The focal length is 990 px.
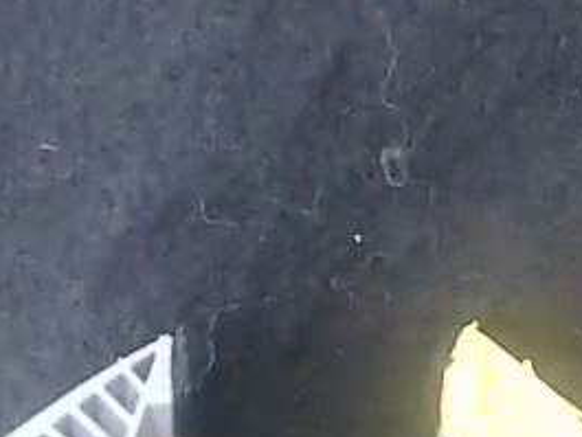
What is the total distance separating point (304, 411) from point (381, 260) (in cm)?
2.4

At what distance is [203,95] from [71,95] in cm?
2.0

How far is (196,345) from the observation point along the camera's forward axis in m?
0.143

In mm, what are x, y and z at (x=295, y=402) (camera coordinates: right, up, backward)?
(1, -26, -141)

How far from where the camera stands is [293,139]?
0.469 feet

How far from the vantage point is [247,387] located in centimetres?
14.2

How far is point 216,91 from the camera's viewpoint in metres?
0.145

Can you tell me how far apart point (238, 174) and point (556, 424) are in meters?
0.060

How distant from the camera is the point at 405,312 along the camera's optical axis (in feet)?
0.459

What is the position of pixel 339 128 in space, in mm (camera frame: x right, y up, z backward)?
(7, 13, -142)

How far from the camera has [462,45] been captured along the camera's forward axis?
0.141 metres

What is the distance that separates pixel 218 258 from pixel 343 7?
40mm

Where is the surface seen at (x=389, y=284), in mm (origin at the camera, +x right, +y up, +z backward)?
(14, -9, -140)

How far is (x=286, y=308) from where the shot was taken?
14.2 cm

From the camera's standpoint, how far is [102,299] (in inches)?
5.71

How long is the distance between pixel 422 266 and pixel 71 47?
0.061 meters

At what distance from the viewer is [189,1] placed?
146mm

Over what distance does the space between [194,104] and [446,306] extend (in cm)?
4.7
